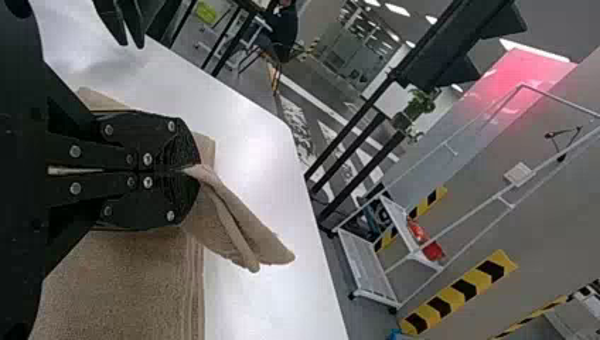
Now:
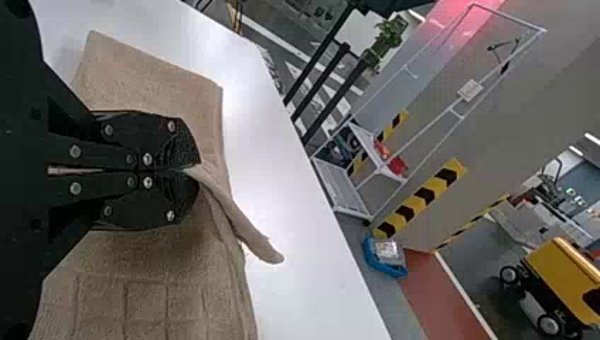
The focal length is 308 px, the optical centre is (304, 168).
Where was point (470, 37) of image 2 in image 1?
[518, 117]
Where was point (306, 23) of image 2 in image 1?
[341, 84]
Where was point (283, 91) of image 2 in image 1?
[313, 152]
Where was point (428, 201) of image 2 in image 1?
[468, 297]
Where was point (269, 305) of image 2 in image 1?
out of view
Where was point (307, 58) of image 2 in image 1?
[341, 119]
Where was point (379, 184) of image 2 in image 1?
[412, 270]
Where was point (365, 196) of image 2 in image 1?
[394, 281]
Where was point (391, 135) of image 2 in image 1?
[426, 212]
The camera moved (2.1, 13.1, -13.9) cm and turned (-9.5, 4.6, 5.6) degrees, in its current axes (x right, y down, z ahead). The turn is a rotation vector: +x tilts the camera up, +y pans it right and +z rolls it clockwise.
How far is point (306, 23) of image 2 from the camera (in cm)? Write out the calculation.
Same point in image 1: (341, 84)
Lens distortion: small
Corrected for the turn = (341, 84) rotated by (9.5, -4.6, -5.6) degrees = (306, 24)
Disparity in y = 24 - 23 = 1 px, too small to triangulate
Estimated depth ≈ 904.3 cm
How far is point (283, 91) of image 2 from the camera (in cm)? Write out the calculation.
Same point in image 1: (313, 152)
Lens distortion: small
Corrected for the turn = (313, 152) rotated by (9.5, -4.6, -5.6) degrees = (284, 100)
Disparity in y = 100 - 91 = 9 px, too small to triangulate
Estimated depth ≈ 365.6 cm
